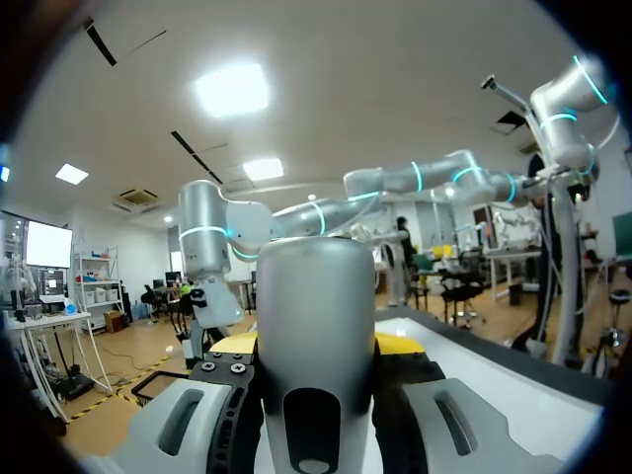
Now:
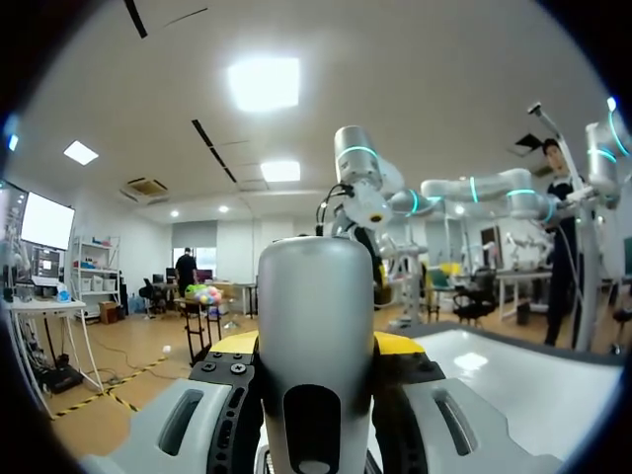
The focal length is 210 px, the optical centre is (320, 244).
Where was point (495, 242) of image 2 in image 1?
[487, 222]
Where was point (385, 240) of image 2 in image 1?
[357, 229]
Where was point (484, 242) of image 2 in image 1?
[477, 222]
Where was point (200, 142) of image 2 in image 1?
[182, 151]
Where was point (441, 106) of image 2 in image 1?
[412, 90]
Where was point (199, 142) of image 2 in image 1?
[181, 151]
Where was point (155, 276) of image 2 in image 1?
[155, 282]
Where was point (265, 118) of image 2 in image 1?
[239, 122]
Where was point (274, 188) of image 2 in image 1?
[259, 185]
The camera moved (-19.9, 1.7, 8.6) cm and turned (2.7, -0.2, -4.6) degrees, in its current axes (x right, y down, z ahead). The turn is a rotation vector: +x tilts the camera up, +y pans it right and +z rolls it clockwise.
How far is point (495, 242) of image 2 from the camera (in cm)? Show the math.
Match in image 1: (487, 222)
Lens distortion: too large to triangulate
Estimated depth ≈ 416.6 cm
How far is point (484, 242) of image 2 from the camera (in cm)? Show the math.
Match in image 1: (477, 222)
Lens distortion: too large to triangulate
Estimated depth ≈ 440.0 cm
